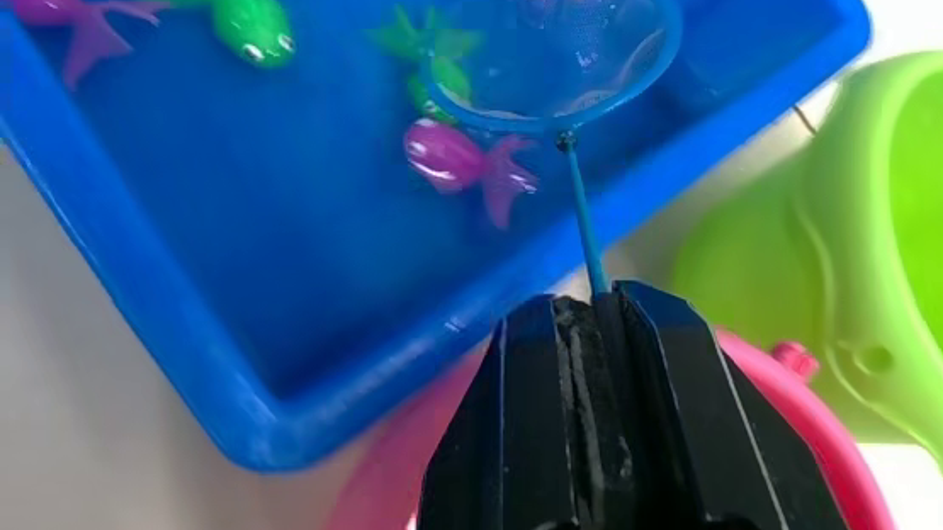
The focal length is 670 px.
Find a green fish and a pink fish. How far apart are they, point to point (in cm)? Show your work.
Green fish: pixel (250, 22), depth: about 17.1 cm
Pink fish: pixel (439, 150), depth: about 19.0 cm
Difference in the image plane: about 5.5 cm
Depth difference = 19.0 - 17.1 = 1.9 cm
Distance = sqrt(difference in the image plane^2 + depth difference^2) = sqrt(5.5^2 + 1.9^2) = 5.8 cm
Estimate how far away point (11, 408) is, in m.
0.146
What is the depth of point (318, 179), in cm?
17.9
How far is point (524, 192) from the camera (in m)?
0.199
